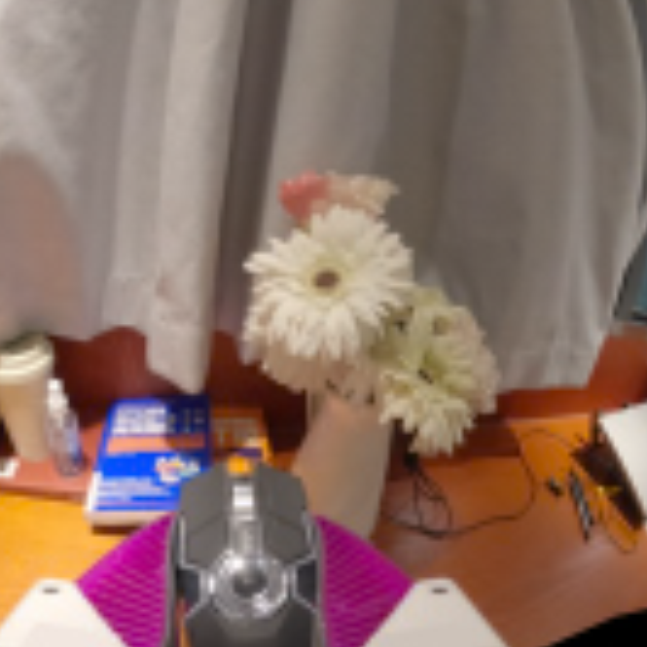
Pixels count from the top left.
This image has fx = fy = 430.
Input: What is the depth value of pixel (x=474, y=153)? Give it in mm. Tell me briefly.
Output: The z-distance from the camera to pixel (x=474, y=153) is 487 millimeters.
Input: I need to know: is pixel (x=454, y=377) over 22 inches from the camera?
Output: No.
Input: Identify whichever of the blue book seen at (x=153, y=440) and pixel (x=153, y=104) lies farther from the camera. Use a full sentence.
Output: Given the blue book seen at (x=153, y=440) and pixel (x=153, y=104), the farther one from the lens is the blue book seen at (x=153, y=440).
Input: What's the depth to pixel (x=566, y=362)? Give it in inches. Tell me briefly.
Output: Pixel (x=566, y=362) appears at a camera distance of 22.8 inches.
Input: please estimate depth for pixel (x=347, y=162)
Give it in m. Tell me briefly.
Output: Pixel (x=347, y=162) appears at a camera distance of 0.400 meters.
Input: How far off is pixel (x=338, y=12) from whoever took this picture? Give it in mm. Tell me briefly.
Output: Along the camera's viewing axis, pixel (x=338, y=12) is 328 millimeters out.
